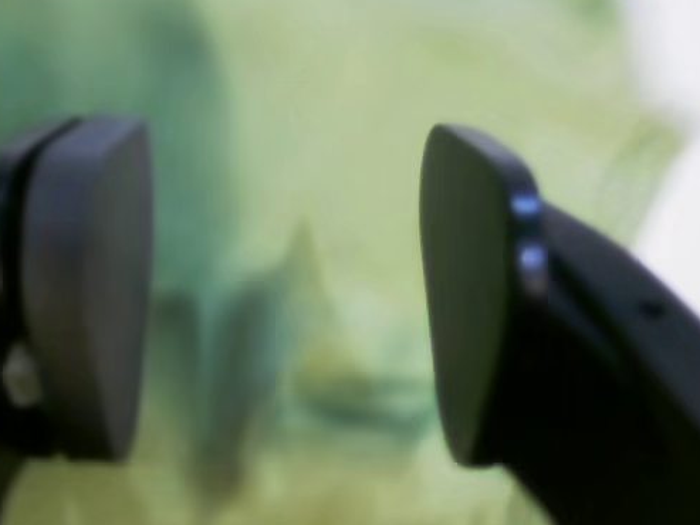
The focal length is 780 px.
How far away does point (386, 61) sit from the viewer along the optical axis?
20.6 centimetres

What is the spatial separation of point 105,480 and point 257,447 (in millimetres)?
42

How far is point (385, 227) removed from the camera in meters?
0.21

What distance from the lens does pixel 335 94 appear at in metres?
0.20

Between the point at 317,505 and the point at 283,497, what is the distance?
0.01 meters

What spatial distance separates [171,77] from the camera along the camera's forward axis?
191 mm

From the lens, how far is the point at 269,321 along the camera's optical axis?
0.21 meters

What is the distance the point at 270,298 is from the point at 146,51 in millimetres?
72

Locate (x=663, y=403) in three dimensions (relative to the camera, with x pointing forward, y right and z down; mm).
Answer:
(69, 26, 12)

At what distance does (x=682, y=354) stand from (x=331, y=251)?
0.14m

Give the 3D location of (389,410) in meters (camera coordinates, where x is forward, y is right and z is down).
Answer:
(0.226, 0.011, 0.042)

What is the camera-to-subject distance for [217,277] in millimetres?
205

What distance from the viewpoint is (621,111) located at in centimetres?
22.6

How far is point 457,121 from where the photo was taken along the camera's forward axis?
0.702 ft

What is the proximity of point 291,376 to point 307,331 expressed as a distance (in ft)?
0.04

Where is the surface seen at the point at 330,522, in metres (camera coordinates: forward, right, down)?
(0.228, -0.006, 0.075)

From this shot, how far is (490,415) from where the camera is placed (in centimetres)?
9.1

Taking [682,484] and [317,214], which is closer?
[682,484]

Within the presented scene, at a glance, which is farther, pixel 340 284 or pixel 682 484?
pixel 340 284

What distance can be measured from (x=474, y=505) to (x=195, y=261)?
0.369ft
